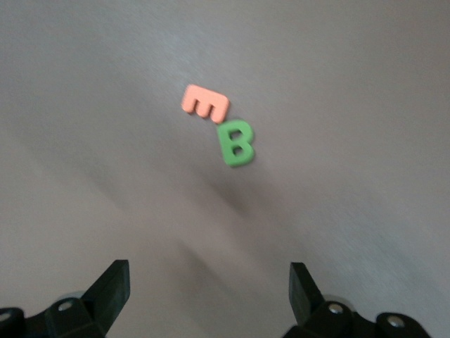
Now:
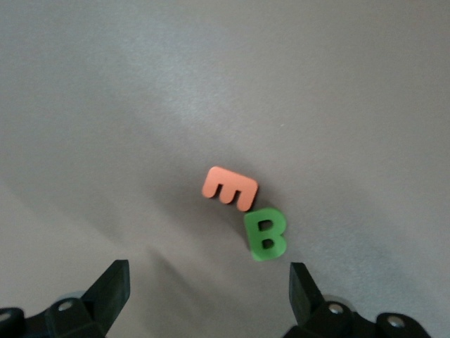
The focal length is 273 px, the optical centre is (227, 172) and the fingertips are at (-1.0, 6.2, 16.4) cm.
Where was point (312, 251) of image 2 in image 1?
[279, 162]
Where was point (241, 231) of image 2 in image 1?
[216, 142]
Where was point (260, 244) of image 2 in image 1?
[231, 151]
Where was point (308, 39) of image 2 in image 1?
out of view
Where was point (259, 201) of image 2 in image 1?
[230, 116]
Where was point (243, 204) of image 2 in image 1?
[216, 116]
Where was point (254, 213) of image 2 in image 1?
[225, 124]
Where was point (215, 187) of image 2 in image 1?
[193, 103]
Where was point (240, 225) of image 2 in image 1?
[215, 137]
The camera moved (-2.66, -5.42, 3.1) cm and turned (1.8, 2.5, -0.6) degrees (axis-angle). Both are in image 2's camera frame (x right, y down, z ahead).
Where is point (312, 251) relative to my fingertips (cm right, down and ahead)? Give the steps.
Same point in image 1: (279, 162)
Lens distortion: small
Without the rotation = (279, 162) rotated by (-1.8, -2.5, 0.6) degrees = (267, 171)
Parallax in y = 171 - 251 = -80 px
Pixels from centre = 171 - 172 = -1 px
Depth = (focal length * move down - pixels from centre * move ahead) / parallax = (273 * (-5.42) - (-1) * 3.1) / (-80) = (-1479.66 - (-3.1)) / (-80) = -1476.56 / (-80) = 18.5 cm
Right of the camera = (x - centre x) * depth / focal length = (312 - 227) * 18.5 / 273 = 5.8 cm
Down from the camera = (y - centre y) * depth / focal length = (251 - 172) * 18.5 / 273 = 5.4 cm
Offset = (right, down, depth) - fingertips = (5.8, 5.4, 18.5) - (-1.0, 6.2, 16.4) = (6.8, -0.8, 2.1) cm
Would the fingertips close on that exact spot? no
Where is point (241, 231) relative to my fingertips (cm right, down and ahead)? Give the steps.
Same point in image 1: (216, 142)
Lens distortion: small
Without the rotation = (216, 142) rotated by (-1.8, -2.5, 0.6) degrees = (204, 150)
Parallax in y = 150 - 231 = -81 px
Pixels from centre = 150 - 172 = -22 px
Depth = (focal length * move down - pixels from centre * move ahead) / parallax = (273 * (-5.42) - (-22) * 3.1) / (-81) = (-1479.66 - (-68.2)) / (-81) = -1411.46 / (-81) = 17.4 cm
Right of the camera = (x - centre x) * depth / focal length = (241 - 227) * 17.4 / 273 = 0.9 cm
Down from the camera = (y - centre y) * depth / focal length = (231 - 172) * 17.4 / 273 = 3.8 cm
Offset = (right, down, depth) - fingertips = (0.9, 3.8, 17.4) - (-1.0, 6.2, 16.4) = (1.9, -2.4, 1.0) cm
Would the fingertips close on that exact spot? no
